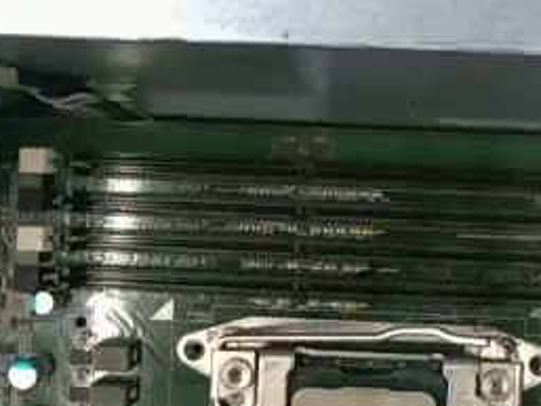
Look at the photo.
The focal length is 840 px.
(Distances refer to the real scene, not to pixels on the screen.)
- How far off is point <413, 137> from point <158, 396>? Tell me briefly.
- distance from point <158, 396> to point <413, 137> is roughly 9.9 centimeters
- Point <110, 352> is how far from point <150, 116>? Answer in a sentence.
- A string stretched from point <150, 116> to point <110, 352> would measure 6.5 centimeters.
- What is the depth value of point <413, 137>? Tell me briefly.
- Point <413, 137> sits 22.3 centimeters from the camera.
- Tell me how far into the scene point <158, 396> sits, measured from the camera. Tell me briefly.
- The camera's distance to point <158, 396> comes out to 23.2 centimeters.
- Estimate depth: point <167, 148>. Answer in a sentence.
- Relative to the camera, point <167, 148> sits at a depth of 23.2 centimeters.
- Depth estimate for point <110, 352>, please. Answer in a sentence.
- In this image, the depth of point <110, 352> is roughly 22.7 centimeters.
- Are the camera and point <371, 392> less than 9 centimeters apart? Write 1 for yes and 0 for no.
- 0
